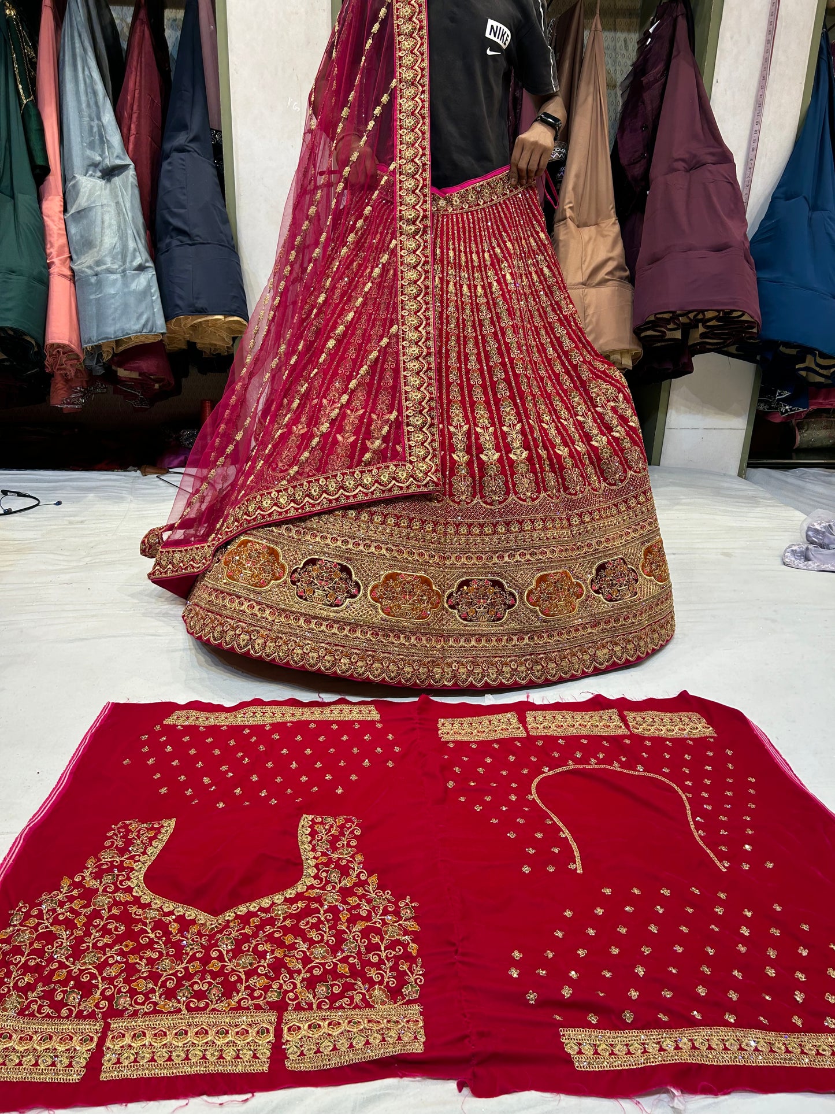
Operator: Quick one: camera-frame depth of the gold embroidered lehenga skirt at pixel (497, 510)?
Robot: 203.1 centimeters.
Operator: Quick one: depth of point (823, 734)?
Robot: 193.5 centimeters.
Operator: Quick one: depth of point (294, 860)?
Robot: 155.9 centimeters.
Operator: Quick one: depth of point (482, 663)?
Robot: 200.5 centimeters.
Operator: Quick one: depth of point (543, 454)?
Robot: 207.8 centimeters.
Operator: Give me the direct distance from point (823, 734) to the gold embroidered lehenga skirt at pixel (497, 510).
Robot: 70.3 centimeters or so.
